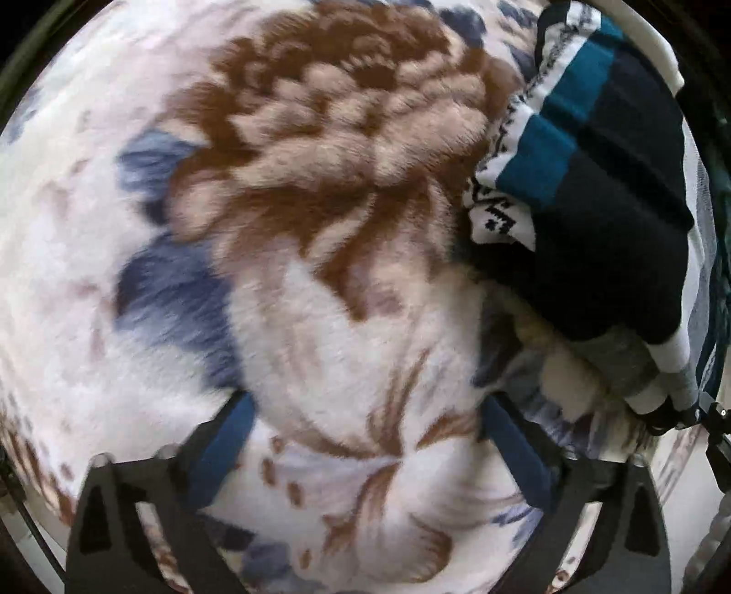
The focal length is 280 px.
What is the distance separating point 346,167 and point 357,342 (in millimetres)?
62

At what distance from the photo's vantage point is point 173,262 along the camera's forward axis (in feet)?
0.277

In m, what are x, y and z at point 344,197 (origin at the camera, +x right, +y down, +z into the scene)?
(-0.009, -0.041, 0.094)

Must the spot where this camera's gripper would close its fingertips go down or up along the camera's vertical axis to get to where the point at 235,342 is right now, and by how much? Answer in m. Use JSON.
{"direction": "up", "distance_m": 0.023}

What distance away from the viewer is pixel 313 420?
95mm

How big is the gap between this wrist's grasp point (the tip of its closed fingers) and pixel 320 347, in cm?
4.9

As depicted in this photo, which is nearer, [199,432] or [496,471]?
[199,432]

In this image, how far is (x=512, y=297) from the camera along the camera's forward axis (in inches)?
4.04

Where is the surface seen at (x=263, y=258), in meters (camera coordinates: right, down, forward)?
(-0.037, -0.018, 0.090)

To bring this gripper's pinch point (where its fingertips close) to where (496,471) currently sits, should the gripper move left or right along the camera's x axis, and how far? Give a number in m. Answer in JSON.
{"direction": "right", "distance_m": 0.058}

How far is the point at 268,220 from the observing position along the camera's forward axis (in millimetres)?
90

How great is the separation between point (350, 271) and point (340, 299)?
0.034 feet

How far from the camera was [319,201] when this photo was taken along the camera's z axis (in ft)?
0.303

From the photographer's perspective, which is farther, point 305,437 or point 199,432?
point 305,437

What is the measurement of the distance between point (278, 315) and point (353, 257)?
32mm

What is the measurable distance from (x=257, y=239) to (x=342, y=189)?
0.035 meters

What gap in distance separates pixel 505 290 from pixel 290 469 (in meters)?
0.111

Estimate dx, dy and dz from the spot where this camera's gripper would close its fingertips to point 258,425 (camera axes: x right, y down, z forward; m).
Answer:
(-0.042, 0.009, -0.036)

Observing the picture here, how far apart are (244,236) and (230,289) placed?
0.019 meters

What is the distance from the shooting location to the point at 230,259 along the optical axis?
0.089 m

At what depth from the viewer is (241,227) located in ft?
0.291

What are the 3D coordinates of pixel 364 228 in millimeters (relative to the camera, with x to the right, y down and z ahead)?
(-2, -29, 95)

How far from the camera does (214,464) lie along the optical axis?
0.216 feet

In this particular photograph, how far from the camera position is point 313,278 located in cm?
9.1
